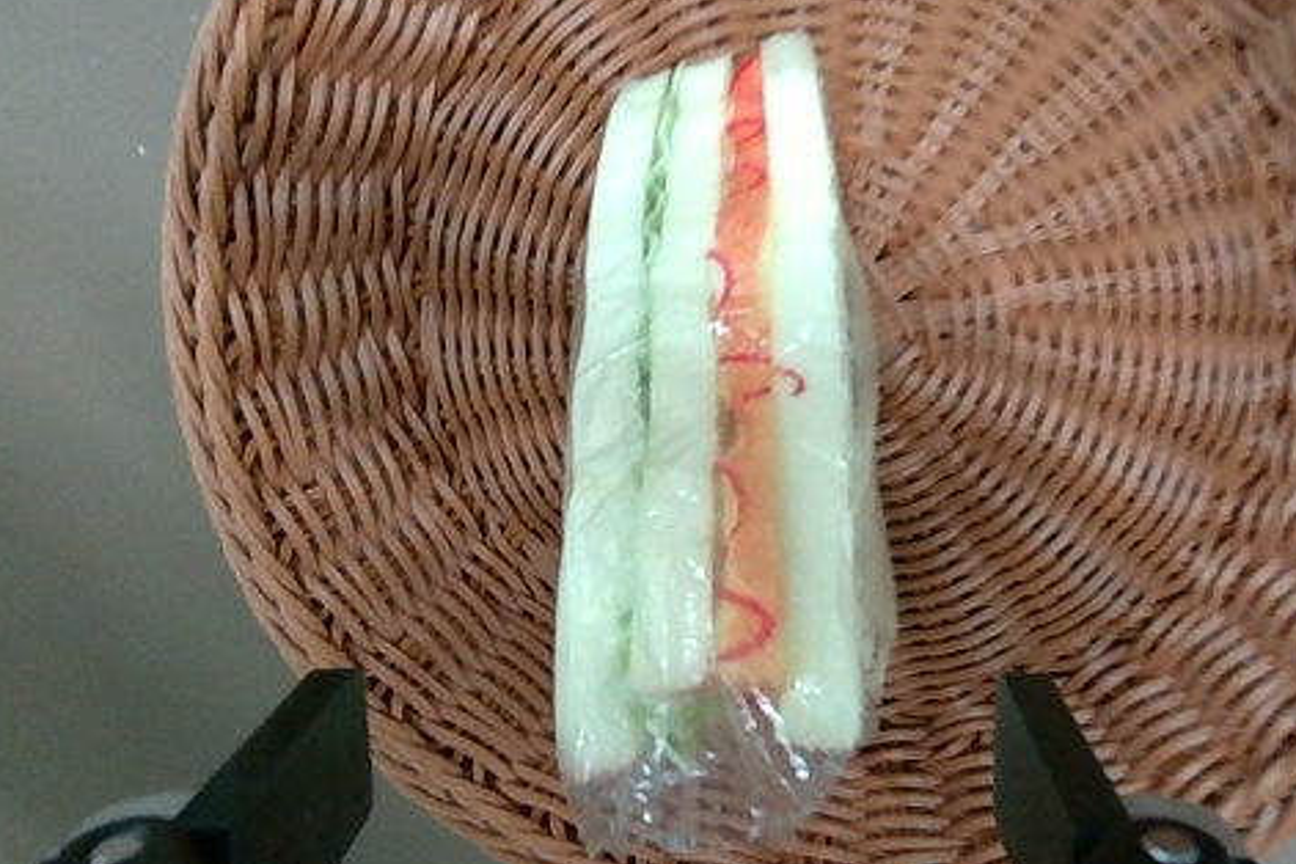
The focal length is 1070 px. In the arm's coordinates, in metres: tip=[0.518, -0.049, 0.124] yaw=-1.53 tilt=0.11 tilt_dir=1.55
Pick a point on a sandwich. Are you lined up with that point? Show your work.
Sandwich: at (719, 441)
Spot straight below the gripper: (690, 688)
Gap right in the image ≈ 0.002 m
Gap up in the image ≈ 0.034 m
Image right, in the arm's axes = (cos(yaw), sin(yaw)) = (cos(-1.53), sin(-1.53)) = (0.041, -0.999)
Image up, in the arm's axes = (-sin(yaw), cos(yaw)) = (0.999, 0.041)
Move = gap right * image right + gap up * image up = 0.002 * (0.041, -0.999) + 0.034 * (0.999, 0.041) = (0.034, -0.001) m
Target = tip + move = (0.518, -0.049) + (0.034, -0.001) = (0.552, -0.050) m
Length of the move = sqrt(0.034^2 + (-0.001)^2) = 0.034 m
Lined up (within 0.02 m)? 0.034 >= 0.02, so no
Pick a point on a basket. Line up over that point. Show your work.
Basket: at (1206, 364)
Spot straight below the gripper: (690, 688)
Gap right in the image ≈ 0.106 m
Gap up in the image ≈ 0.032 m
Image right, in the arm's axes = (cos(yaw), sin(yaw)) = (cos(-1.53), sin(-1.53)) = (0.041, -0.999)
Image up, in the arm's axes = (-sin(yaw), cos(yaw)) = (0.999, 0.041)
Move = gap right * image right + gap up * image up = 0.106 * (0.041, -0.999) + 0.032 * (0.999, 0.041) = (0.036, -0.105) m
Target = tip + move = (0.518, -0.049) + (0.036, -0.105) = (0.554, -0.154) m
Length of the move = sqrt(0.036^2 + (-0.105)^2) = 0.111 m
Already lined up (within 0.02 m)? 0.111 >= 0.02, so no
